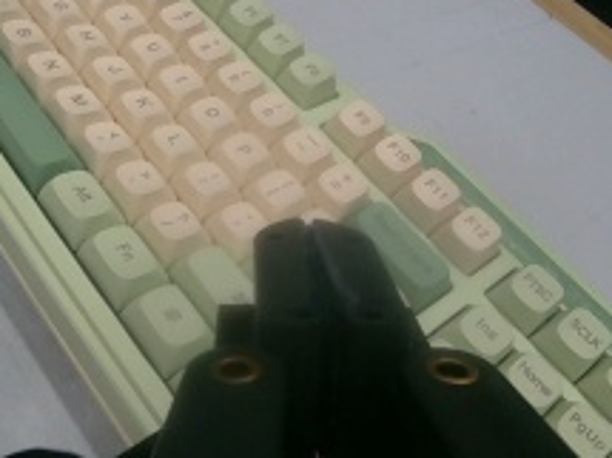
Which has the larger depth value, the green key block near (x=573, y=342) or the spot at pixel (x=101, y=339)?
the green key block near (x=573, y=342)
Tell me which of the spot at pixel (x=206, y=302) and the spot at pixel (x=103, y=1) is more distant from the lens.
the spot at pixel (x=103, y=1)
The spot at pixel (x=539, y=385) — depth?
roughly 7.0 inches
